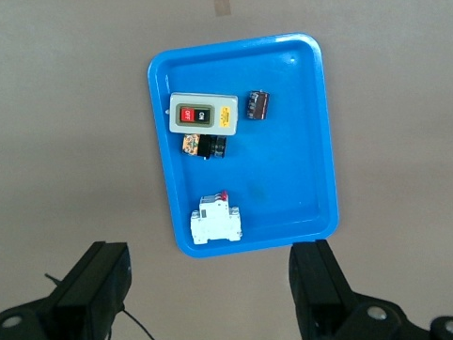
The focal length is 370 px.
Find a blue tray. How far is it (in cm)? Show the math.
Location: (274, 171)
Edges: (230, 42), (261, 248)
Size in the image = sqrt((261 - 230)**2 + (248 - 42)**2) = 208 px
Actual size ~ 32.7 cm
Depth = focal length * actual size / size in the image = 370 * 32.7 / 208 = 58.2 cm
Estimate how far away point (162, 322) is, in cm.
63.0
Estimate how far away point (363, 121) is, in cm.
58.8
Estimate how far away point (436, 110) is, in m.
0.589
